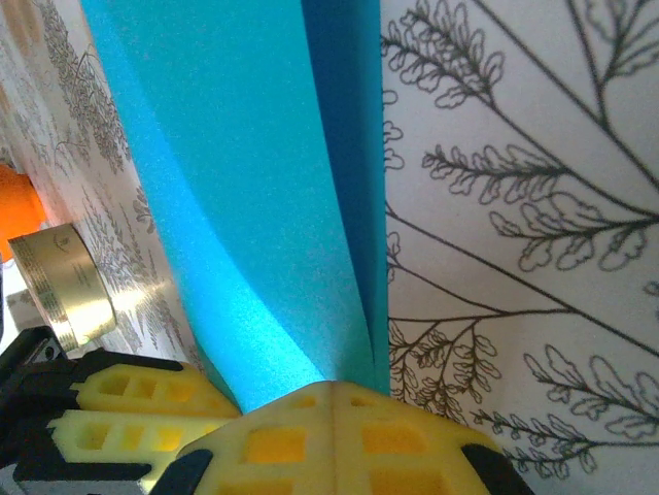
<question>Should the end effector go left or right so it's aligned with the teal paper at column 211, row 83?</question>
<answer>left</answer>
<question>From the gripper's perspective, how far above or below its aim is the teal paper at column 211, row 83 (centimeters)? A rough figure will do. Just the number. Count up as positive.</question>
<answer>7</answer>
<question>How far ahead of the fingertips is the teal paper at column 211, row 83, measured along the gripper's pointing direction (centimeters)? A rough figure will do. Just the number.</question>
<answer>2</answer>
